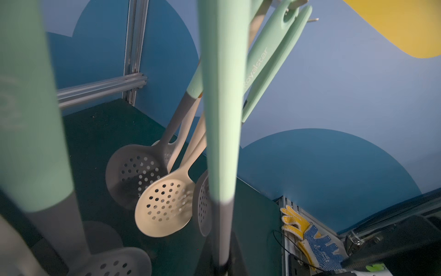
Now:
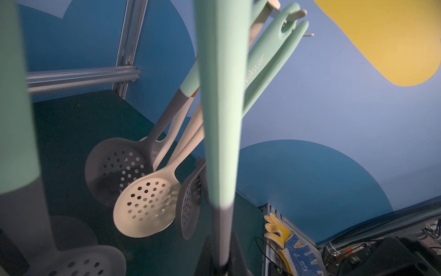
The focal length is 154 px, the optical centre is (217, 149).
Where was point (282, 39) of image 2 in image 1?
[285, 29]
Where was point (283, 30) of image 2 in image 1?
[285, 19]
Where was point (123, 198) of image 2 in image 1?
[142, 201]
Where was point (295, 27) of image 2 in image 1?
[297, 14]
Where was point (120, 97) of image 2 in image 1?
[130, 105]
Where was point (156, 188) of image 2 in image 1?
[171, 189]
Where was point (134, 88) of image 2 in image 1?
[143, 94]
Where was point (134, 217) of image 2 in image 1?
[153, 217]
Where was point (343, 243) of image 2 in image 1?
[367, 231]
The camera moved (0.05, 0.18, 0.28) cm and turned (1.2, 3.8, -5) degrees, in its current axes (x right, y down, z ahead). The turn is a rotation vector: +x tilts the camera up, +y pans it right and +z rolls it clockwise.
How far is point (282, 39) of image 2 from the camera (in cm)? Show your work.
In image 1: (285, 29)
Lens distortion: small, but non-square pixels can throw off triangulation
Depth by eye ≈ 12.9 cm
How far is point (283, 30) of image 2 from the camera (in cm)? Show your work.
In image 1: (285, 19)
Lens distortion: small, but non-square pixels can throw off triangulation
Depth by eye ≈ 12.7 cm
